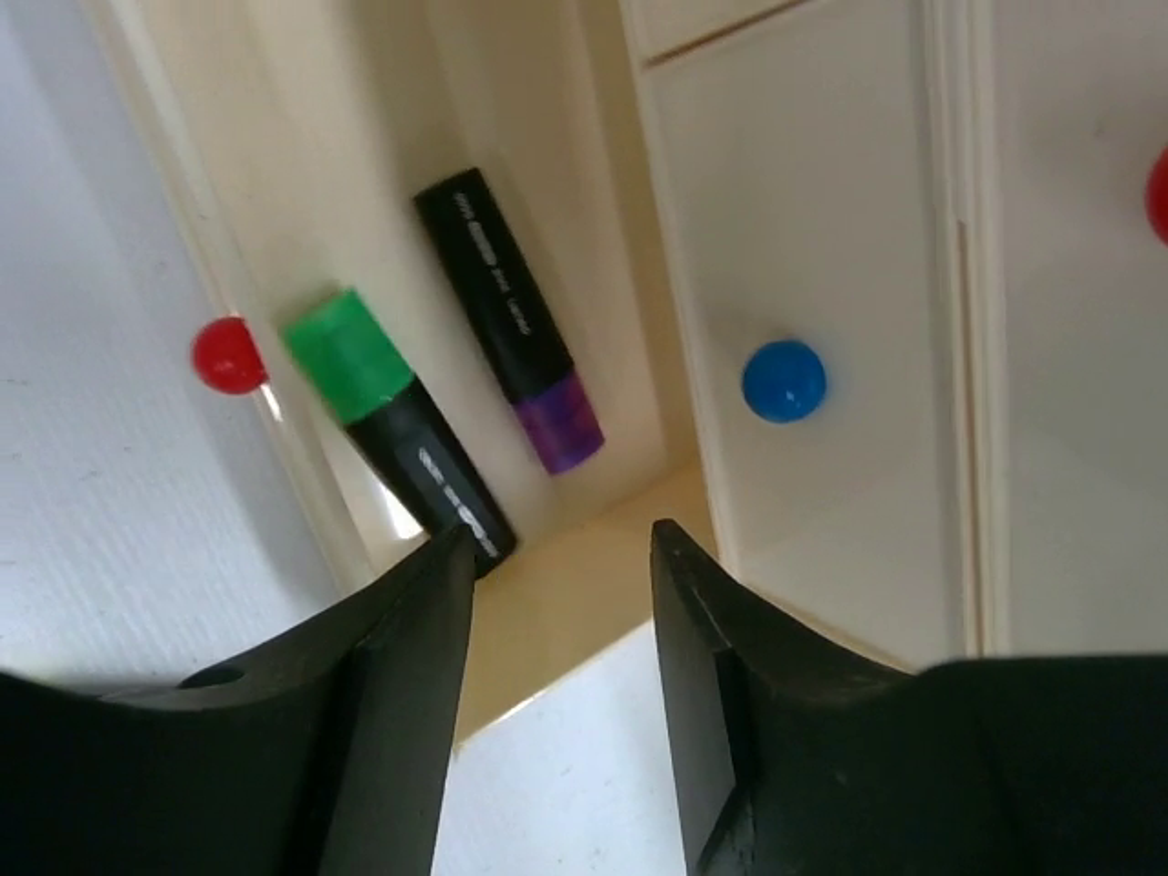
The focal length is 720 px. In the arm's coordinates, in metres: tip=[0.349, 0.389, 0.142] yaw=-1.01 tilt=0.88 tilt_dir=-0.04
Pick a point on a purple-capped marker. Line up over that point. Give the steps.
Purple-capped marker: pixel (511, 320)
Spot straight below the gripper: (402, 462)
Error right in the image ≈ 0.039 m
Error up in the image ≈ 0.043 m
Image right, in the arm's axes = (cos(yaw), sin(yaw)) = (cos(-1.01), sin(-1.01)) = (0.532, -0.847)
Image up, in the arm's axes = (-sin(yaw), cos(yaw)) = (0.847, 0.532)
Move = error right × image right + error up × image up = 0.039 × (0.532, -0.847) + 0.043 × (0.847, 0.532) = (0.057, -0.010) m
New position = tip + move = (0.349, 0.389) + (0.057, -0.010) = (0.406, 0.379) m
Length of the move = √(0.057² + (-0.010)²) = 0.058 m
Lined up already (within 0.02 m)? 0.058 ≥ 0.02, so no
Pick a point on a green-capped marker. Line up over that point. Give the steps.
Green-capped marker: pixel (393, 429)
Spot straight below the gripper: (402, 462)
Error right in the image ≈ -0.002 m
Error up in the image ≈ 0.010 m
Image right, in the arm's axes = (cos(yaw), sin(yaw)) = (cos(-1.01), sin(-1.01)) = (0.532, -0.847)
Image up, in the arm's axes = (-sin(yaw), cos(yaw)) = (0.847, 0.532)
Move = error right × image right + error up × image up = -0.002 × (0.532, -0.847) + 0.010 × (0.847, 0.532) = (0.007, 0.007) m
New position = tip + move = (0.349, 0.389) + (0.007, 0.007) = (0.356, 0.396) m
Length of the move = √(0.007² + 0.007²) = 0.010 m
Lined up already (within 0.02 m)? 0.010 < 0.02, so yes
